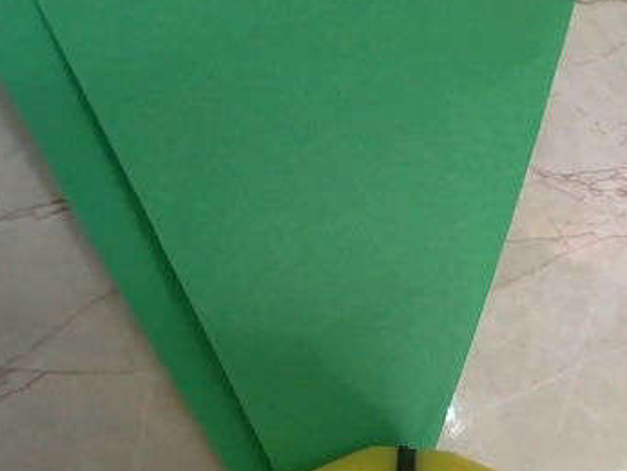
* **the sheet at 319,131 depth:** 0.084 meters.
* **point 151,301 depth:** 0.080 meters.
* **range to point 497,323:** 0.100 meters.
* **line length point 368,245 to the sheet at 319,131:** 0.015 meters.
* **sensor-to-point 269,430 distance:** 0.087 meters.
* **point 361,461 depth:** 0.086 meters.
